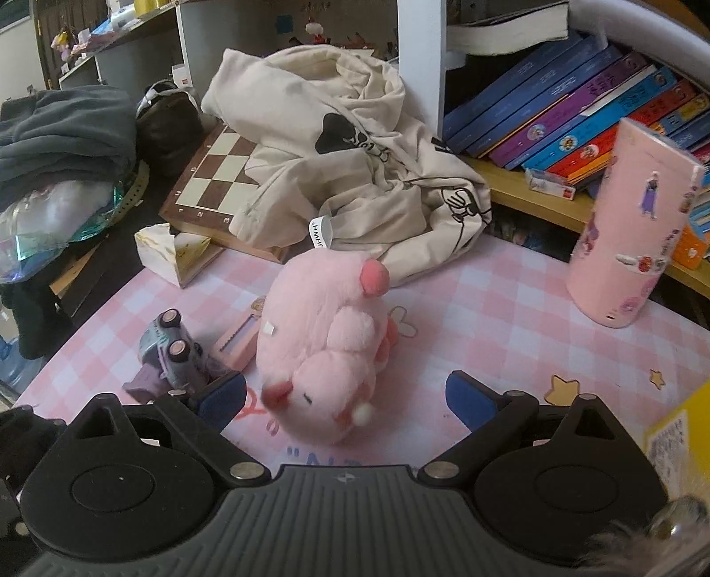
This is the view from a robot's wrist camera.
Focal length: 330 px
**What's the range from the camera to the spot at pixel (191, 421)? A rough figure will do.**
~7 cm

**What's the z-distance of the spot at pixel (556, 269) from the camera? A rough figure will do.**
~27 cm

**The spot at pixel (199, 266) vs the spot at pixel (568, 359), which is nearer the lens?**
the spot at pixel (568, 359)

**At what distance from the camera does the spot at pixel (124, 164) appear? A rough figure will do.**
~28 cm

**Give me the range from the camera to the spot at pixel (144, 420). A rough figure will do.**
~7 cm

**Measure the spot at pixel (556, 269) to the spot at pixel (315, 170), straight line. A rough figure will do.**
~24 cm

